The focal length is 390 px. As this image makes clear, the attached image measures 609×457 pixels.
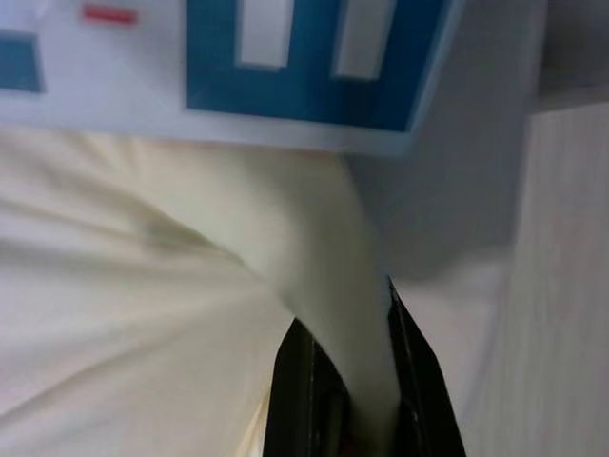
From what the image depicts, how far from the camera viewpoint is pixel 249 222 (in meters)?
0.07

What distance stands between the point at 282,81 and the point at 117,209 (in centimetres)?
5.2

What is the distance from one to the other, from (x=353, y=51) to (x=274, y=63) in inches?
0.58

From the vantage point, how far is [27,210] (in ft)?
0.32

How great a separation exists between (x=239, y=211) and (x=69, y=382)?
0.305 feet

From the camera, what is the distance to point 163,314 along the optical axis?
4.38 inches

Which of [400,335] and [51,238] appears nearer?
[400,335]

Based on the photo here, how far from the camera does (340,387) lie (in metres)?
0.07

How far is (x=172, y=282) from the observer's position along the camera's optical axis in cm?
10.7

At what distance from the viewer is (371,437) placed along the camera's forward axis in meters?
0.07

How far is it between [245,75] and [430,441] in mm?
70

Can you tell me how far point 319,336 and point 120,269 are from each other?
0.210 ft

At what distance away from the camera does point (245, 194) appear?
70 millimetres

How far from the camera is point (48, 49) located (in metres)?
0.07

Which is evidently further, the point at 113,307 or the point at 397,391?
the point at 113,307

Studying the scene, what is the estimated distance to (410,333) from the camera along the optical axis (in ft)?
0.24

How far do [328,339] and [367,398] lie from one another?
1.2cm

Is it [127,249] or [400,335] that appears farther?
[127,249]

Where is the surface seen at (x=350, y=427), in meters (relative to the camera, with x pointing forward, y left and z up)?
(0.067, -0.007, -0.032)

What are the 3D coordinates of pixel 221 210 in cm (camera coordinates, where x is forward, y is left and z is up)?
(7.3, 1.6, 0.5)

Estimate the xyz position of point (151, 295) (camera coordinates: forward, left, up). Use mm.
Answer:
(109, 44, -16)
